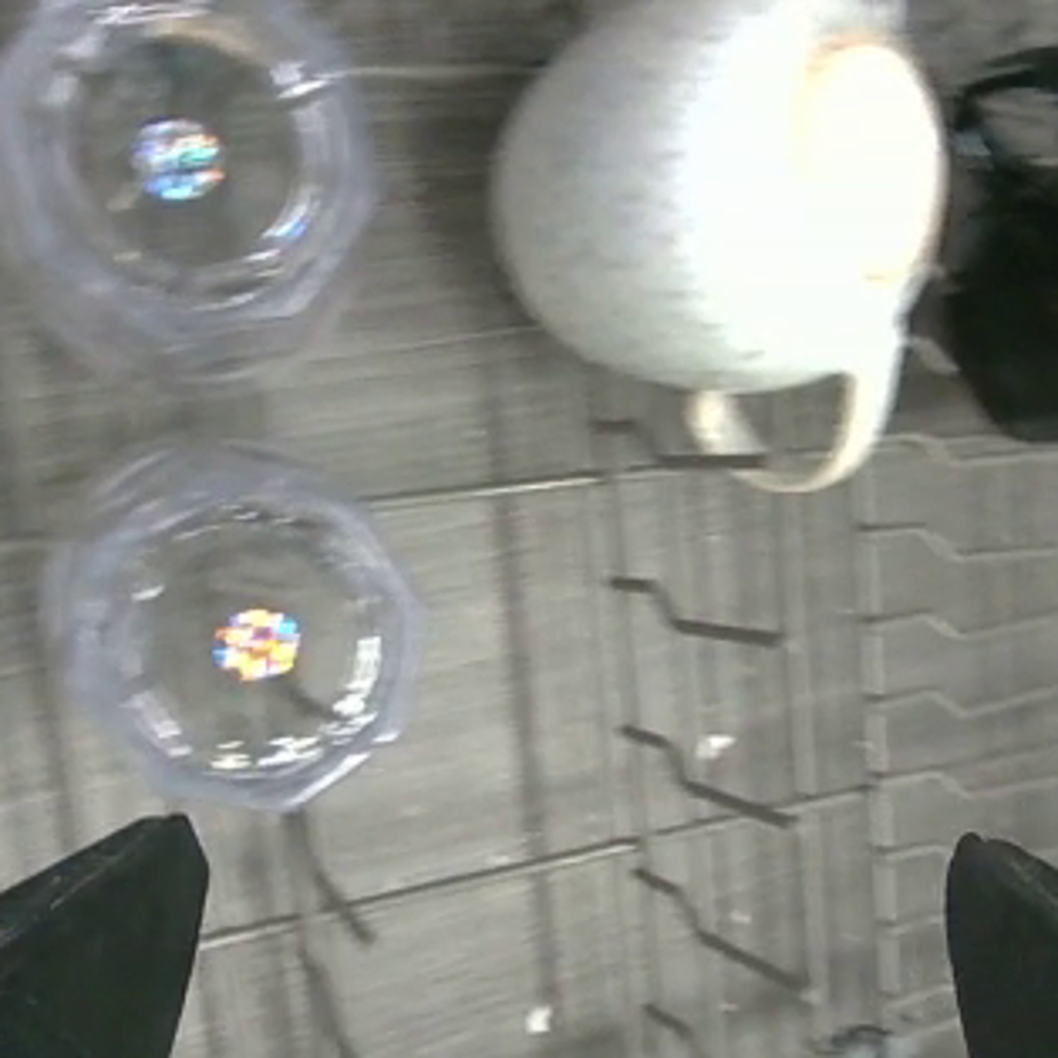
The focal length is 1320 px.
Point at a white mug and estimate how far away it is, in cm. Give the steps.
Location: (719, 180)
Endpoints: (624, 371), (882, 24)
Size in pixels = √((882 - 624)² + (371 - 24)²) = 432 px
Real size ≈ 9.3 cm
Depth = focal length × real size / size in pixels = 1320 × 9.3 / 432 = 28.4 cm
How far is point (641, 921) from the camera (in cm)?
43.9
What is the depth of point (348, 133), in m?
0.237
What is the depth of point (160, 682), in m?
0.244
